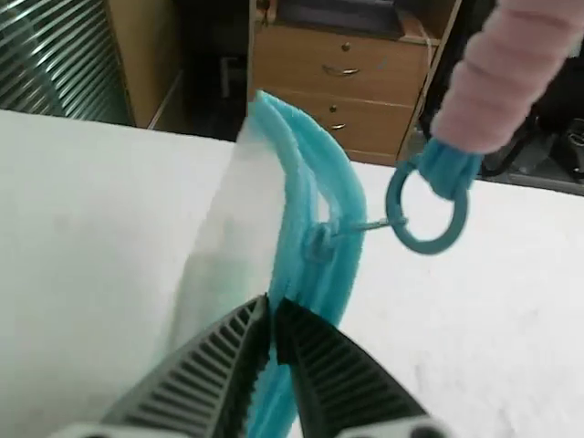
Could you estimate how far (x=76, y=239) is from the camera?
1.172 feet

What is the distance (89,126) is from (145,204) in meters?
0.146

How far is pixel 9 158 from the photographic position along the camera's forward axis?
42.0cm

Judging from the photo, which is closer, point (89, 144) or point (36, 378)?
point (36, 378)

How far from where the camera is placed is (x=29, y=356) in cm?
28.9

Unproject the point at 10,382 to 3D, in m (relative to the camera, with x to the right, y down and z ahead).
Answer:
(-0.190, 0.109, 0.277)

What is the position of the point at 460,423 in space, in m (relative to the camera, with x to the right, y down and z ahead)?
(0.112, 0.135, 0.275)

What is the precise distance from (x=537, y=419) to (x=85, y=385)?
30.7 cm

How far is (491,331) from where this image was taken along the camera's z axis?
1.051ft

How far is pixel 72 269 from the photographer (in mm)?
338

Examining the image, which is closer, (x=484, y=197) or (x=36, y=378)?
(x=36, y=378)

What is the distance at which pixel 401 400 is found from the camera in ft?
0.282

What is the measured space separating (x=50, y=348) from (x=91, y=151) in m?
0.218

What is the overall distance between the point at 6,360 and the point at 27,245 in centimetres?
10.4

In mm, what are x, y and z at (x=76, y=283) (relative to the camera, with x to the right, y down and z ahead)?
(-172, 50, 330)

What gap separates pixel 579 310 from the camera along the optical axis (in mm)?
336

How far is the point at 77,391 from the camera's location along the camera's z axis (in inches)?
10.89

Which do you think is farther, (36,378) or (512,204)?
(512,204)

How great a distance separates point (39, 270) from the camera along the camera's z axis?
1.101 ft

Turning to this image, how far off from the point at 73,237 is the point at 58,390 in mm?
133

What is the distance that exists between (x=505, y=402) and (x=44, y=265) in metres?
0.365
